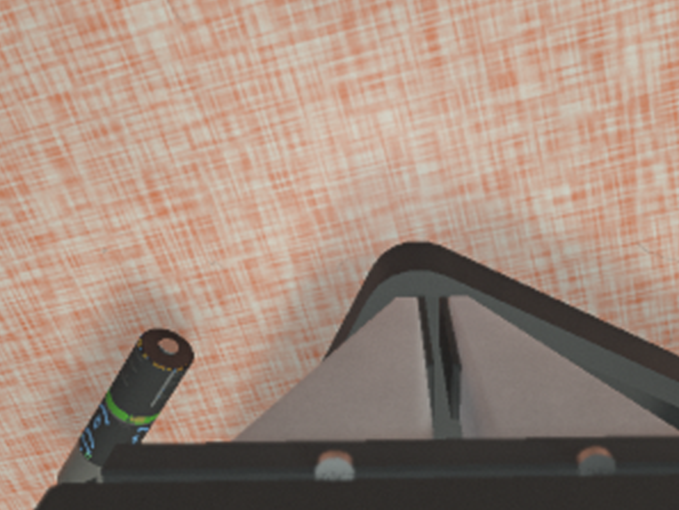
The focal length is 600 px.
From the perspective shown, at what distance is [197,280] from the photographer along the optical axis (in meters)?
0.20

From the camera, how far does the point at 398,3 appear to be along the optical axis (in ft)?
0.52

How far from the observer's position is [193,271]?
19.8 centimetres

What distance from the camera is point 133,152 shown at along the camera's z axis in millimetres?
184

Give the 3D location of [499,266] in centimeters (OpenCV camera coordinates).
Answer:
(5.0, 0.3, 18.7)

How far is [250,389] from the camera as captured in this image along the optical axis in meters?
0.21

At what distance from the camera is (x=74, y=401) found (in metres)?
0.22

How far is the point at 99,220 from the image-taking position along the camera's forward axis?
7.65 inches

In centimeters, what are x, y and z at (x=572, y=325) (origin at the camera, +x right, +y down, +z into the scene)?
(6.9, 2.1, 17.5)

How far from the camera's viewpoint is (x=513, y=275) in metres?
0.19
